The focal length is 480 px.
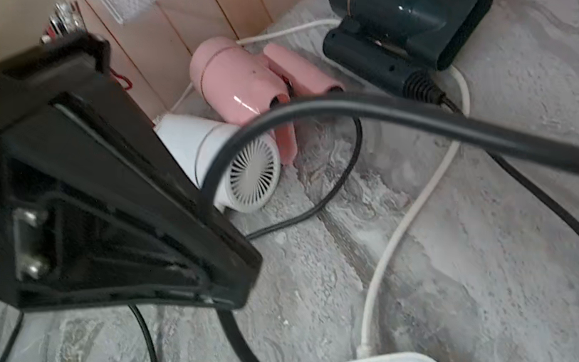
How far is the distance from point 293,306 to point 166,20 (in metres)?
0.403

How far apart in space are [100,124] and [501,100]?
0.337 meters

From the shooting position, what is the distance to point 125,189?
0.134 meters

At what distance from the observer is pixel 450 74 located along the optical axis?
0.427m

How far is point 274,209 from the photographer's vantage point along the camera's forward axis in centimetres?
42.5

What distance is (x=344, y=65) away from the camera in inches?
18.64

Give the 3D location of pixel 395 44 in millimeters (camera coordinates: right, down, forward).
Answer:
(98, -120, 449)

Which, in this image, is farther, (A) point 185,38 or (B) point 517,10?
(A) point 185,38

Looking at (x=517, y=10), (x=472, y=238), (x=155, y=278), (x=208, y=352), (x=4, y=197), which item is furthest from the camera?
(x=517, y=10)

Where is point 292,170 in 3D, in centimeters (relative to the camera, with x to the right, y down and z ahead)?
(0.1, -1.0, 44.3)

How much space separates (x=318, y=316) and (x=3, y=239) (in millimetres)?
249

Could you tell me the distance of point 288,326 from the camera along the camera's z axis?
354mm

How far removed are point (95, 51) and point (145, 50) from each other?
1.534 ft

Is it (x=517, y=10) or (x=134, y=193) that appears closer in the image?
(x=134, y=193)

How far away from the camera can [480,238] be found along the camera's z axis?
0.328 meters

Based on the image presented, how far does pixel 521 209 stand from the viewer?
1.077 ft

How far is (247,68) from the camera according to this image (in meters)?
0.456

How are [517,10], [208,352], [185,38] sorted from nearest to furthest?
[208,352] → [517,10] → [185,38]

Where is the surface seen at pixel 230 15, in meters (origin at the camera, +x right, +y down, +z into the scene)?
(-0.083, -0.211, 0.643)

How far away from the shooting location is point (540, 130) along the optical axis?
1.166ft

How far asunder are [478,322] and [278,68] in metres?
0.302

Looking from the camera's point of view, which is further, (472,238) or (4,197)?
(472,238)
